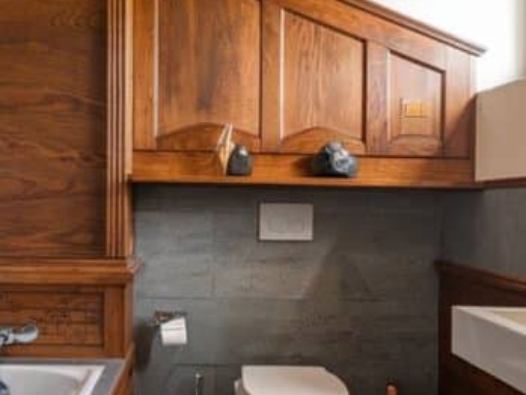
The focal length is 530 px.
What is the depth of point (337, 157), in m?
2.186
